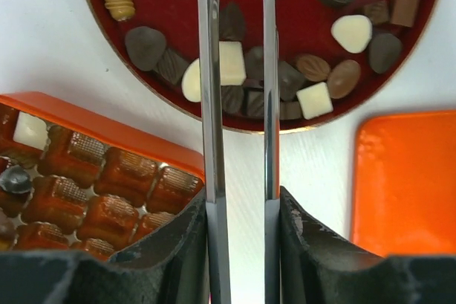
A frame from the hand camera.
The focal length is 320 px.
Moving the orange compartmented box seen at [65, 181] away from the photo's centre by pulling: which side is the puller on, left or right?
left

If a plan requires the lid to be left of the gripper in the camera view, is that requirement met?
no

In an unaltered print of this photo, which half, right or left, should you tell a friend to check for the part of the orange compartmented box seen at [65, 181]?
left

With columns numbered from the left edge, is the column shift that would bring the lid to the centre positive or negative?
negative

